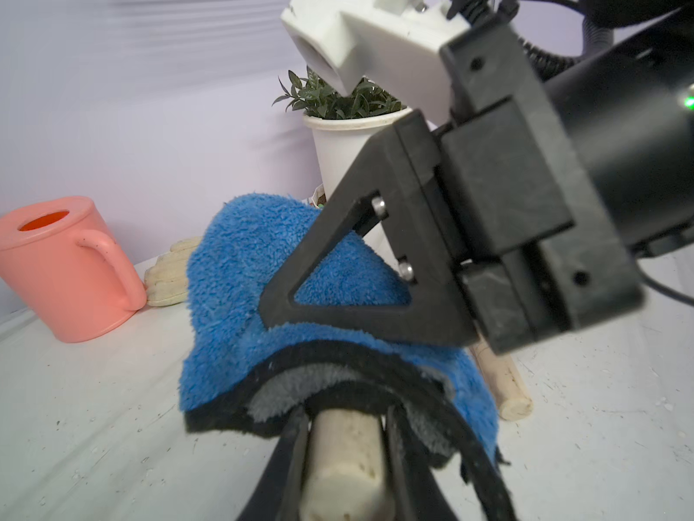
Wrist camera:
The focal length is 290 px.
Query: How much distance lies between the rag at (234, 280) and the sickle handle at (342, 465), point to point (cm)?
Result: 7.4cm
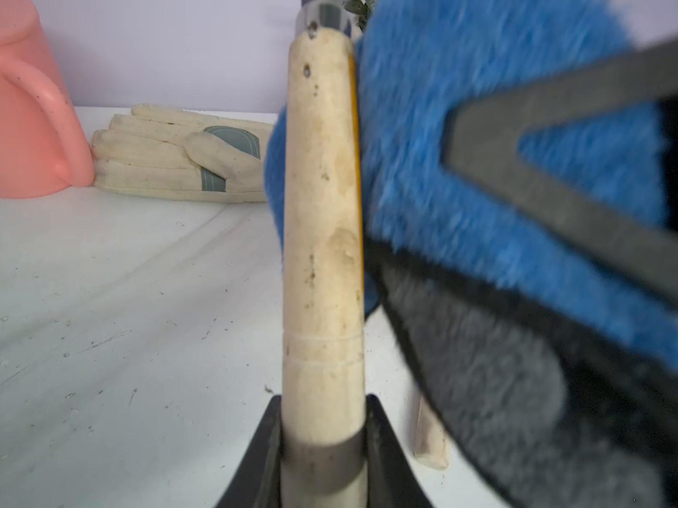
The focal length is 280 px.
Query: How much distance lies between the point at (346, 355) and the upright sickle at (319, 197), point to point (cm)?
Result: 3.9cm
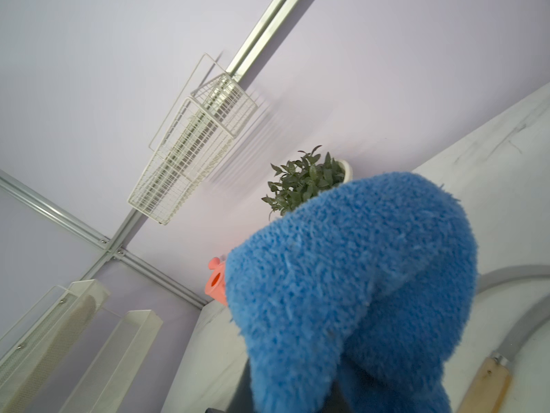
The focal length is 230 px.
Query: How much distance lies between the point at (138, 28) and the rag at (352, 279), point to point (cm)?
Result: 58.1cm
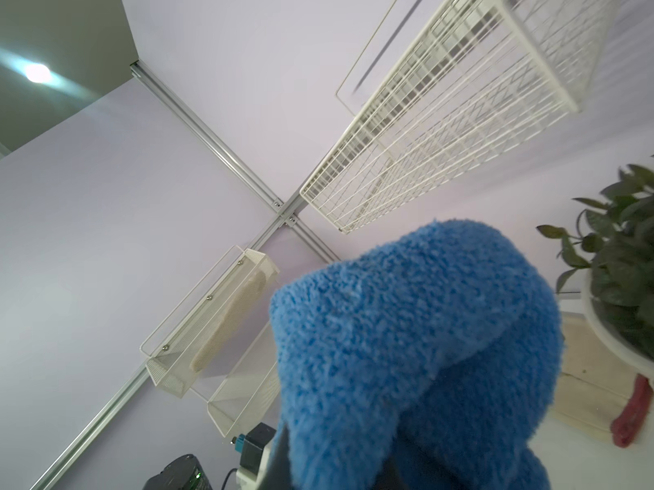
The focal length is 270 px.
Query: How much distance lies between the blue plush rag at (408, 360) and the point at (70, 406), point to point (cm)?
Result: 83.8cm
